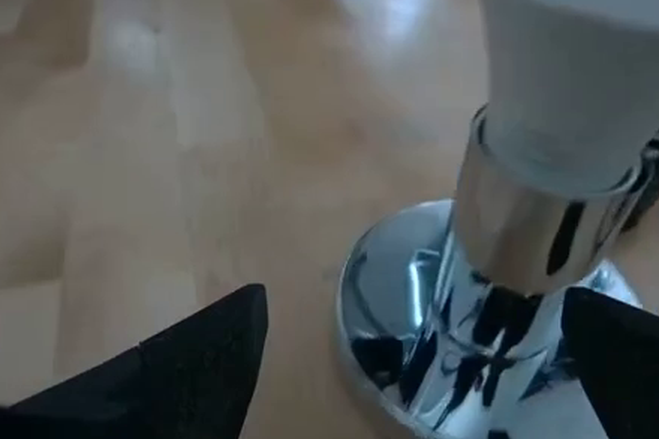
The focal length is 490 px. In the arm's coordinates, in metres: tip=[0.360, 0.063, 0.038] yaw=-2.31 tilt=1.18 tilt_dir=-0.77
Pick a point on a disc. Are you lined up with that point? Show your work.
Disc: pixel (411, 301)
Going straight down, the gripper lands at: (401, 381)
Offset right in the picture ≈ 0.004 m
Offset up in the picture ≈ 0.024 m
Picture right, in the arm's axes = (cos(yaw), sin(yaw)) = (cos(-2.31), sin(-2.31)) = (-0.674, -0.739)
Picture up, in the arm's axes = (-sin(yaw), cos(yaw)) = (0.739, -0.674)
Move = offset right × picture right + offset up × picture up = 0.004 × (-0.674, -0.739) + 0.024 × (0.739, -0.674) = (0.015, -0.019) m
New position = tip + move = (0.360, 0.063) + (0.015, -0.019) = (0.375, 0.044) m
Length of the move = √(0.015² + (-0.019)²) = 0.024 m
Lined up (within 0.02 m)? 0.024 ≥ 0.02, so no
